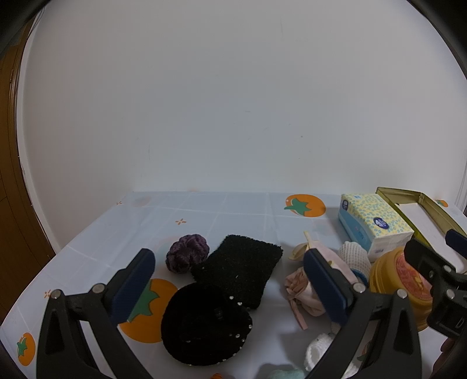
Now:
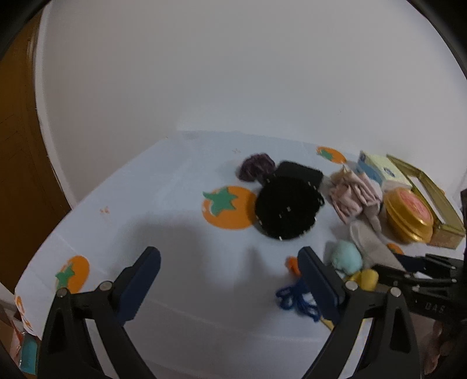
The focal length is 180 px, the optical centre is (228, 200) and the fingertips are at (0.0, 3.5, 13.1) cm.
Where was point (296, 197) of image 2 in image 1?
[208, 318]
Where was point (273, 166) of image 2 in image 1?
[204, 253]
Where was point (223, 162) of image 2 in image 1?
[159, 242]
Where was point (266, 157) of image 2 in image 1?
[195, 241]
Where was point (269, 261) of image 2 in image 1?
out of view
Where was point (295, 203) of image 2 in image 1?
[205, 329]
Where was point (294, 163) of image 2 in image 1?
[243, 237]
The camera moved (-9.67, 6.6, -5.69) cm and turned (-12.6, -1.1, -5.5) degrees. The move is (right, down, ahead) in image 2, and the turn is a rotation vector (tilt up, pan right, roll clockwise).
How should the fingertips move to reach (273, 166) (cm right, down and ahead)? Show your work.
In image 1: (204, 253)
Lens distortion: small
With the camera's turn undone = (204, 253) rotated by (12.6, 1.1, 5.5) degrees = (205, 210)
Parallax in x = 205 − 273 = -68 px
Pixels from centre = 205 − 228 = -23 px
Depth = (focal length × move right − pixels from centre × move ahead) / parallax = (180 × (-9.67) − (-23) × (-5.69)) / (-68) = (-1740.6 − 130.87) / (-68) = -1871.47 / (-68) = 27.5 cm
Right of the camera ≈ 7.1 cm
Down from the camera ≈ -5.3 cm
Offset = (right, down, depth) − fingertips = (7.1, -5.3, 27.5) − (0.0, 3.5, 13.1) = (7.1, -8.8, 14.4) cm
Between the fingers? no
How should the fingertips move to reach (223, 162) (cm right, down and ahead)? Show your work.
In image 1: (159, 242)
Lens distortion: too large to triangulate
Depth by eye ≈ 32.6 cm
Right of the camera = (x − centre x) × depth / focal length = (223 − 228) × 32.6 / 180 = -0.9 cm
Down from the camera = (y − centre y) × depth / focal length = (162 − 200) × 32.6 / 180 = -6.9 cm
Offset = (right, down, depth) − fingertips = (-0.9, -6.9, 32.6) − (0.0, 3.5, 13.1) = (-0.9, -10.4, 19.5) cm
Between the fingers? no
